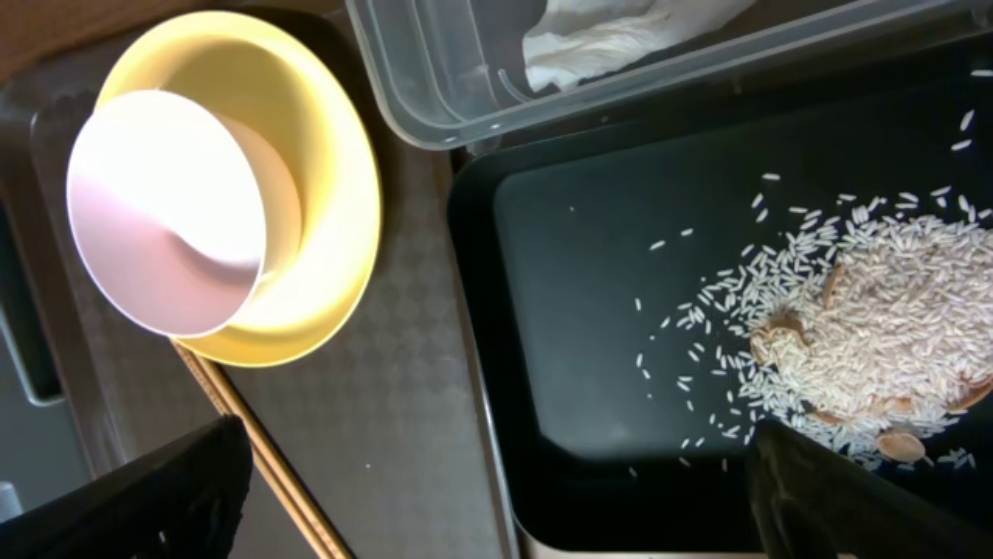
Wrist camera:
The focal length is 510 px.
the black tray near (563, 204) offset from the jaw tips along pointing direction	0.162 metres.
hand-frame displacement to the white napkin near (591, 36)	0.039 metres to the right, 0.076 metres up and 0.151 metres forward.
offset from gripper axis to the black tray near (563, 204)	0.033 metres to the right and 0.003 metres up.
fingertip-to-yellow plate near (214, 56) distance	0.272 metres.
